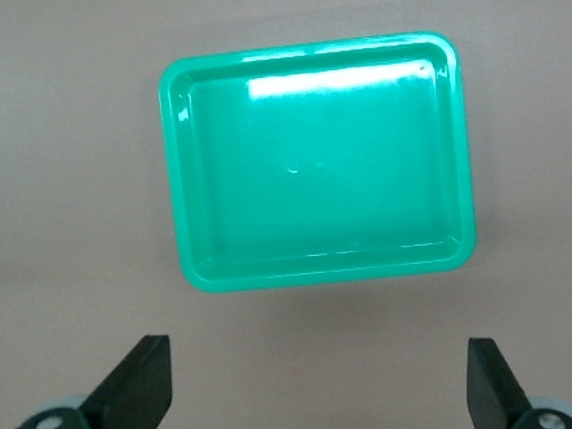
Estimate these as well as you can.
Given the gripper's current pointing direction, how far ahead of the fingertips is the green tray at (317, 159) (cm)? About 42.3 centimetres
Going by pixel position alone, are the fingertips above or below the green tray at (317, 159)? Below
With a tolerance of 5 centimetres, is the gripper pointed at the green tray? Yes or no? Yes
